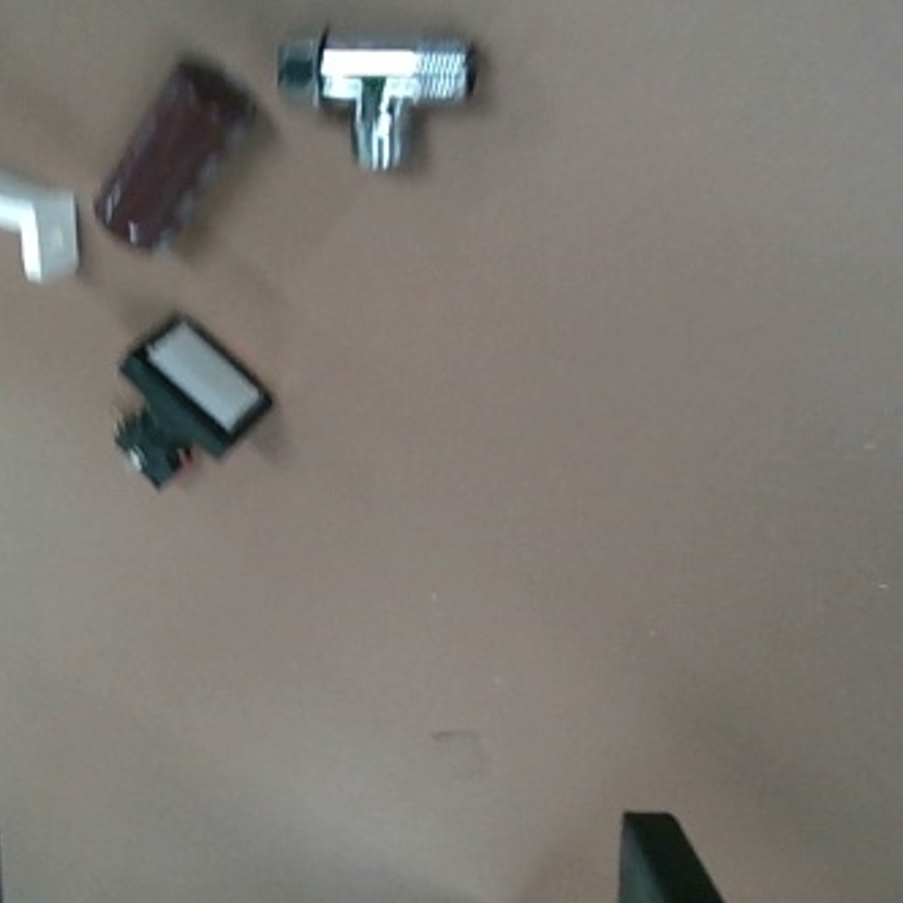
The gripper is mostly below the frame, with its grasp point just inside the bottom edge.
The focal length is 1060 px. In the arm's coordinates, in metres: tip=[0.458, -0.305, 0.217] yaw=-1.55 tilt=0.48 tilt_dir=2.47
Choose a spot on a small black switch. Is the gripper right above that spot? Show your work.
Small black switch: pixel (194, 390)
Going straight down, the gripper lands at: (555, 373)
Gap right in the picture ≈ -0.124 m
Gap up in the picture ≈ -0.010 m
Picture right, in the arm's axes = (cos(yaw), sin(yaw)) = (cos(-1.55), sin(-1.55)) = (0.021, -1.000)
Picture up, in the arm's axes = (-sin(yaw), cos(yaw)) = (1.000, 0.021)
Move = gap right × picture right + gap up × picture up = -0.124 × (0.021, -1.000) + (-0.010) × (1.000, 0.021) = (-0.013, 0.124) m
New position = tip + move = (0.458, -0.305) + (-0.013, 0.124) = (0.445, -0.181) m
Length of the move = √((-0.013)² + 0.124²) = 0.125 m
Lined up (within 0.02 m)? 0.125 ≥ 0.02, so no
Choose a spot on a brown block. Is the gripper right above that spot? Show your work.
Brown block: pixel (169, 150)
Going straight down, the gripper lands at: (555, 373)
Gap right in the picture ≈ -0.126 m
Gap up in the picture ≈ 0.073 m
Picture right, in the arm's axes = (cos(yaw), sin(yaw)) = (cos(-1.55), sin(-1.55)) = (0.021, -1.000)
Picture up, in the arm's axes = (-sin(yaw), cos(yaw)) = (1.000, 0.021)
Move = gap right × picture right + gap up × picture up = -0.126 × (0.021, -1.000) + 0.073 × (1.000, 0.021) = (0.070, 0.128) m
New position = tip + move = (0.458, -0.305) + (0.070, 0.128) = (0.528, -0.177) m
Length of the move = √(0.070² + 0.128²) = 0.146 m
Lined up (within 0.02 m)? 0.146 ≥ 0.02, so no
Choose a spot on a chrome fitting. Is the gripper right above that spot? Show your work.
Chrome fitting: pixel (382, 72)
Going straight down, the gripper lands at: (555, 373)
Gap right in the picture ≈ -0.054 m
Gap up in the picture ≈ 0.098 m
Picture right, in the arm's axes = (cos(yaw), sin(yaw)) = (cos(-1.55), sin(-1.55)) = (0.021, -1.000)
Picture up, in the arm's axes = (-sin(yaw), cos(yaw)) = (1.000, 0.021)
Move = gap right × picture right + gap up × picture up = -0.054 × (0.021, -1.000) + 0.098 × (1.000, 0.021) = (0.097, 0.056) m
New position = tip + move = (0.458, -0.305) + (0.097, 0.056) = (0.555, -0.249) m
Length of the move = √(0.097² + 0.056²) = 0.112 m
Lined up (within 0.02 m)? 0.112 ≥ 0.02, so no
